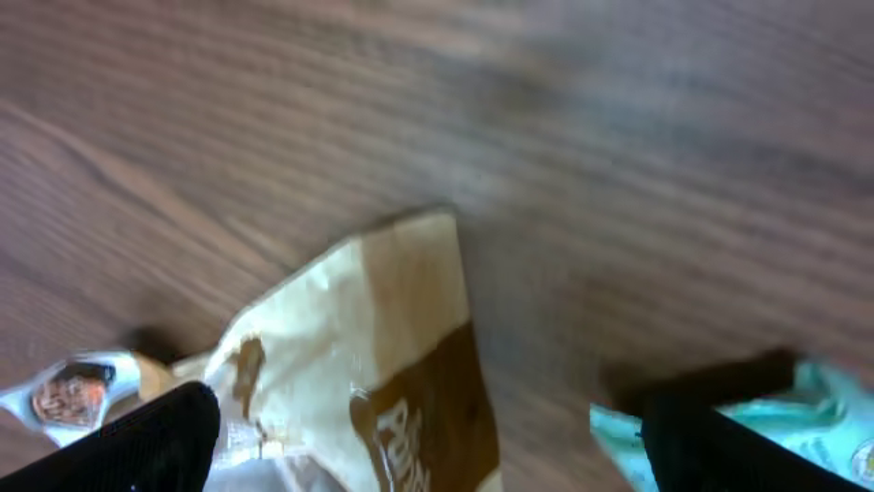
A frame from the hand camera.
Tell me whether the packet @ (x=817, y=418) is left or right of the end effector. Answer in JSON.
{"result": "right"}
In this camera frame, is the packet @ (x=817, y=418) above or below where the gripper is pointing, i.e. should it move up or down? Answer in JSON.
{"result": "down"}
What forward advance puts the fingertips level with the brown printed label @ (x=424, y=418)? (Unit: cm) No need to be exact. Answer in JSON.
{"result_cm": 4}
In the wrist view, how should the gripper be shifted to sit in line with the brown printed label @ (x=424, y=418)? (Unit: cm) No need to be exact. Answer in JSON. Count left and down as positive.
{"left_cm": 0, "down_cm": 4}
After going 1.7 cm forward, am I still short of the packet @ (x=817, y=418)? Answer in JSON.
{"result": true}
